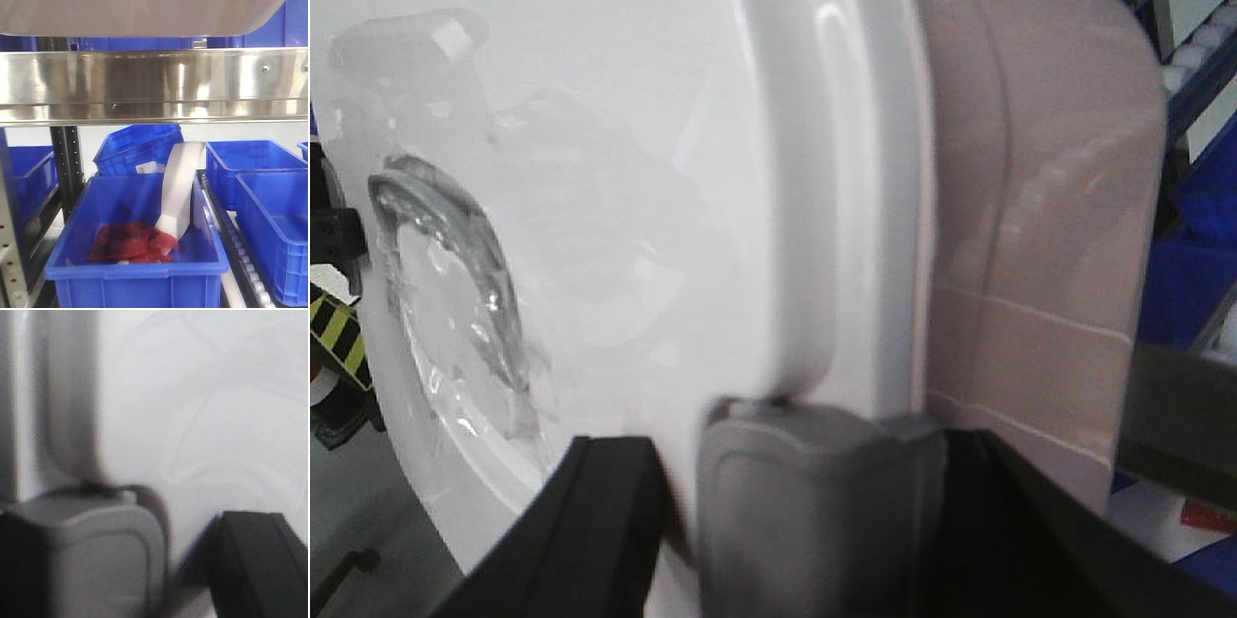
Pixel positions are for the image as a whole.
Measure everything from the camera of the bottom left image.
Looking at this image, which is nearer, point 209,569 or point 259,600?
point 259,600

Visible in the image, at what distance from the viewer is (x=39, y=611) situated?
8.7 cm

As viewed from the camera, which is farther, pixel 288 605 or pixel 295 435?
pixel 295 435

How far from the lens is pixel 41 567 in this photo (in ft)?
0.274

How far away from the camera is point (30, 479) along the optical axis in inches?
3.64

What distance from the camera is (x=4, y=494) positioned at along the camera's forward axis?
93 millimetres

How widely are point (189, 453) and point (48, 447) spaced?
0.095 ft

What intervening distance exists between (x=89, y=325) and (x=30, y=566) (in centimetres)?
3.8

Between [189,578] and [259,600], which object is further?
[189,578]

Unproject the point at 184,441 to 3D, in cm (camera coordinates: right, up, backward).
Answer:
(0.6, 0.4, -10.7)

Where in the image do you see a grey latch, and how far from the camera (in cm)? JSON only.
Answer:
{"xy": [93, 599], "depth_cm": 9.2}

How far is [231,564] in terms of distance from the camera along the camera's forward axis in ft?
0.330

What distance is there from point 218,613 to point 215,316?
0.176ft

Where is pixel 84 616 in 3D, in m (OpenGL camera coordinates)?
(-0.011, -0.025, -0.092)

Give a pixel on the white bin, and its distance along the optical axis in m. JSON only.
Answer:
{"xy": [224, 348], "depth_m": 0.105}

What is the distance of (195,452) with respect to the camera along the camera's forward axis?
109 mm

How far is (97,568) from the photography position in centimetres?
9.1

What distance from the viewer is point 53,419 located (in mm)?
91

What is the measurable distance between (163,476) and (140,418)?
0.013 m
